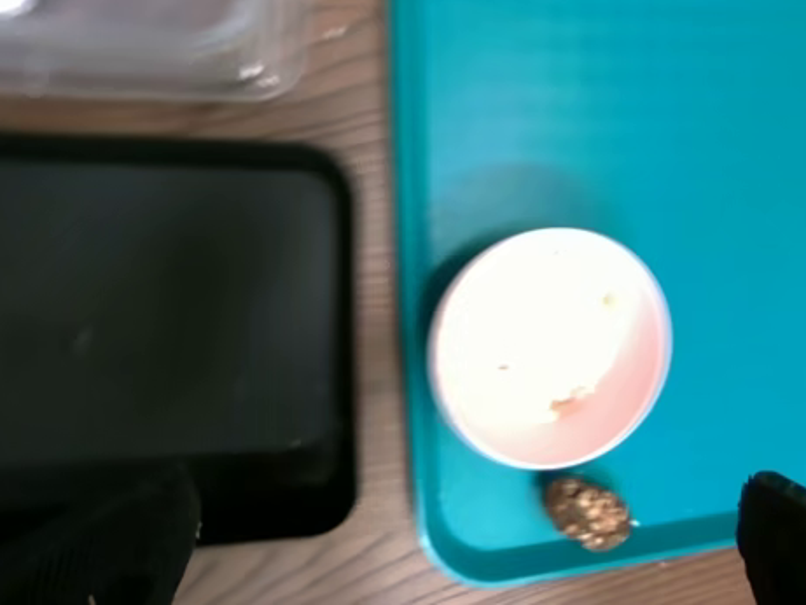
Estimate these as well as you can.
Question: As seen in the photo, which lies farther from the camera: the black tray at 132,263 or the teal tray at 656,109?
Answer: the teal tray

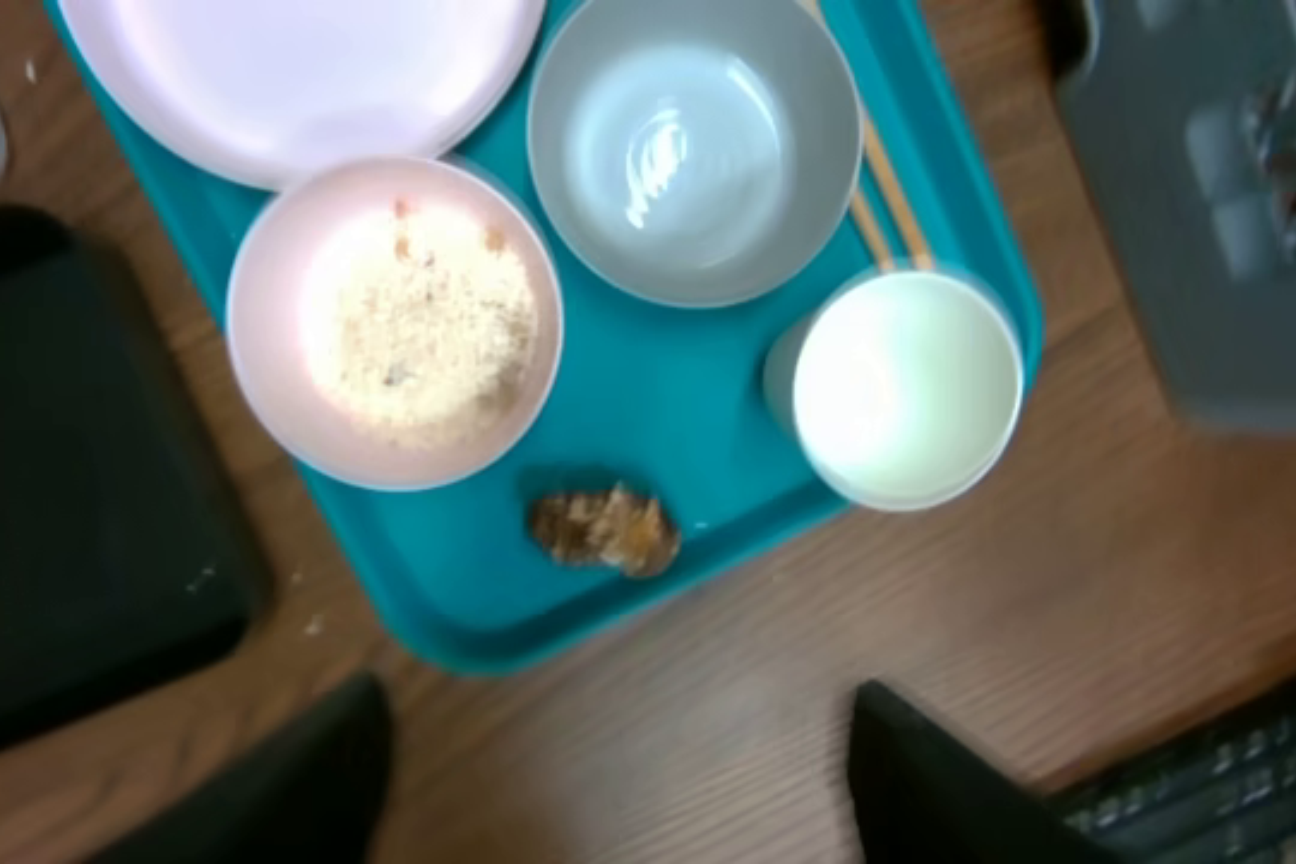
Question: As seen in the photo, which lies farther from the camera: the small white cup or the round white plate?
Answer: the round white plate

